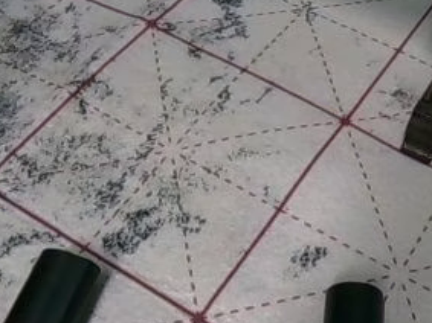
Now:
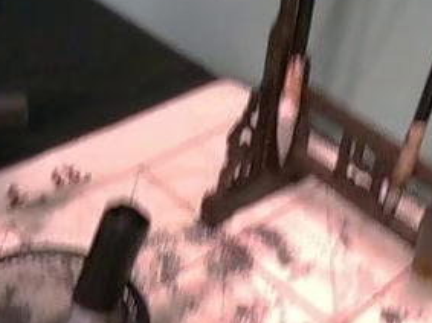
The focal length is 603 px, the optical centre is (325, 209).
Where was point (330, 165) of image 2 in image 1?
out of view
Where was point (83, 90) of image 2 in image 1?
out of view
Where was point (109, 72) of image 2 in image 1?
out of view
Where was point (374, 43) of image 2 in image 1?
out of view
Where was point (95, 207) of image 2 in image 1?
out of view
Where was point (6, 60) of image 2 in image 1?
out of view
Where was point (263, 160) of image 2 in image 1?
out of view
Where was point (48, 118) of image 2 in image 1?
out of view
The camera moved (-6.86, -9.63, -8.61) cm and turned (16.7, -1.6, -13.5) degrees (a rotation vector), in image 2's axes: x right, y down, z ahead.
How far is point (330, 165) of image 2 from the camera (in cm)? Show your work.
Match in image 1: out of view, so can't triangulate
Depth by eye ≈ 44.6 cm
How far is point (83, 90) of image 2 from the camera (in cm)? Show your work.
Match in image 1: out of view, so can't triangulate
Depth by eye ≈ 53.0 cm
